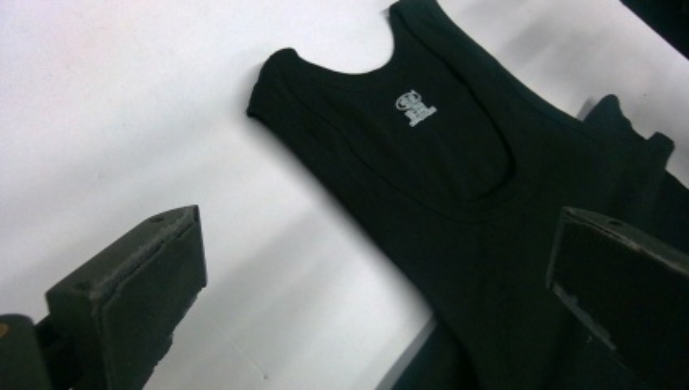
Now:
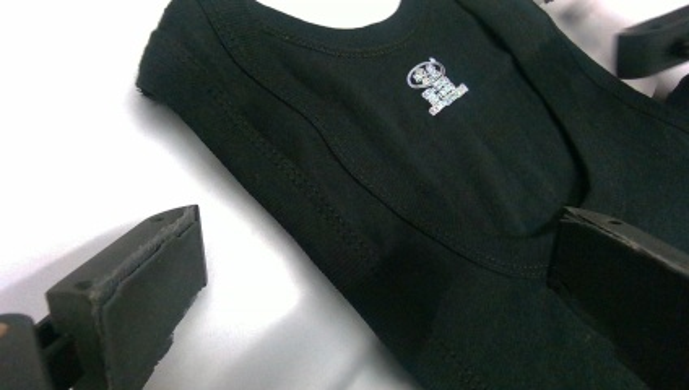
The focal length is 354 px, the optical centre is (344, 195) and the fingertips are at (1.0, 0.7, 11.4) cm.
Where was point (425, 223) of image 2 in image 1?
[404, 188]
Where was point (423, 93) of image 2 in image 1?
[405, 113]
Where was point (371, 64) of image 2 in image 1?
[373, 95]
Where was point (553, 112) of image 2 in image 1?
[495, 124]
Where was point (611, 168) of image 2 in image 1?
[533, 160]
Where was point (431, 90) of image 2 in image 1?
[411, 111]
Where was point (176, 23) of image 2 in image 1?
[267, 78]
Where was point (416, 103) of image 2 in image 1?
[401, 119]
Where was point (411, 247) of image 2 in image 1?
[396, 200]
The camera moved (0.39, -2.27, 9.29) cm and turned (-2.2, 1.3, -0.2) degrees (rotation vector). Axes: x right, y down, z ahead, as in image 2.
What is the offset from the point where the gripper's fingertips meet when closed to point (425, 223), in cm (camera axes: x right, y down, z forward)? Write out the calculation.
Match in image 1: (404, 188)
Lens distortion: small
Corrected for the turn = (404, 188) rotated by (2.2, -1.3, 0.2) degrees = (396, 175)
Parallax in y = 175 - 223 = -48 px
Pixels from centre = 175 - 195 = -20 px
Depth = (focal length * move down - pixels from centre * move ahead) / parallax = (354 * (-2.27) - (-20) * 9.29) / (-48) = (-803.58 - (-185.8)) / (-48) = -617.78 / (-48) = 12.9 cm
Right of the camera = (x - centre x) * depth / focal length = (425 - 344) * 12.9 / 354 = 3.0 cm
Down from the camera = (y - centre y) * depth / focal length = (223 - 195) * 12.9 / 354 = 1.0 cm
Offset = (right, down, depth) - fingertips = (3.0, 1.0, 12.9) - (1.0, 0.7, 11.4) = (2.0, 0.3, 1.5) cm
Between the fingers? maybe
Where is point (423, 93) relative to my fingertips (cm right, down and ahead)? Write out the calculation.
Match in image 1: (405, 113)
Lens distortion: small
Corrected for the turn = (405, 113) rotated by (2.2, -1.3, 0.2) degrees = (398, 99)
Parallax in x = 398 - 423 = -25 px
Pixels from centre = 398 - 344 = 54 px
Depth = (focal length * move right - pixels from centre * move ahead) / parallax = (354 * 0.39 - 54 * 9.29) / (-25) = (138.06 - 501.66) / (-25) = -363.6 / (-25) = 14.5 cm
Right of the camera = (x - centre x) * depth / focal length = (423 - 344) * 14.5 / 354 = 3.2 cm
Down from the camera = (y - centre y) * depth / focal length = (93 - 195) * 14.5 / 354 = -4.2 cm
Offset = (right, down, depth) - fingertips = (3.2, -4.2, 14.5) - (1.0, 0.7, 11.4) = (2.2, -4.9, 3.1) cm
Between the fingers? no
